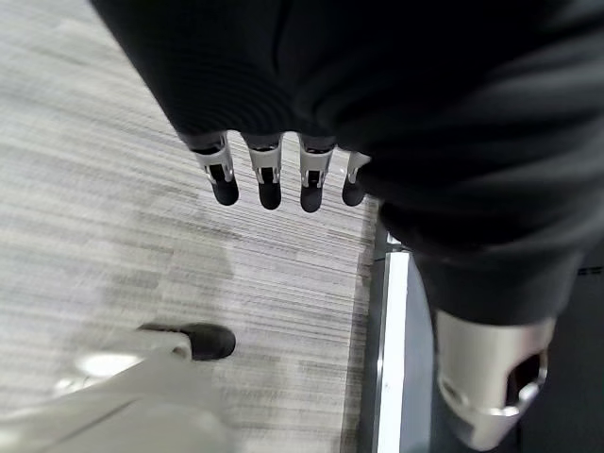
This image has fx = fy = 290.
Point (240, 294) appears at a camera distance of 61.3 centimeters.
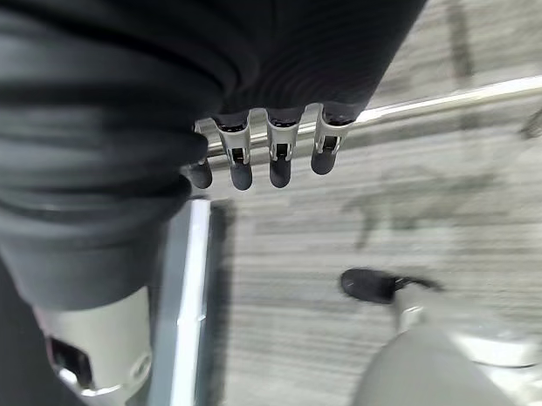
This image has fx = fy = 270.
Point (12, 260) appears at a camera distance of 5.5 centimeters.
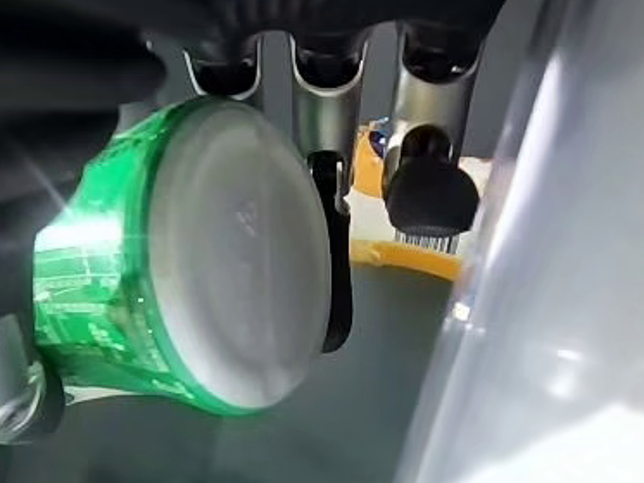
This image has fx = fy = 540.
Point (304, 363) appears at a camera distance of 10.6 centimeters.
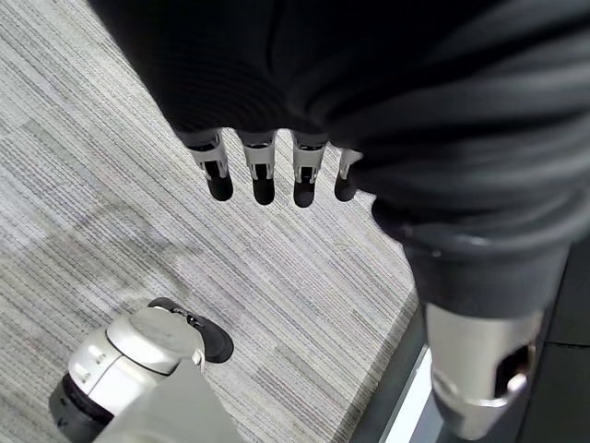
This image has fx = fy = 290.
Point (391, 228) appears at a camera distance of 6.2 centimeters.
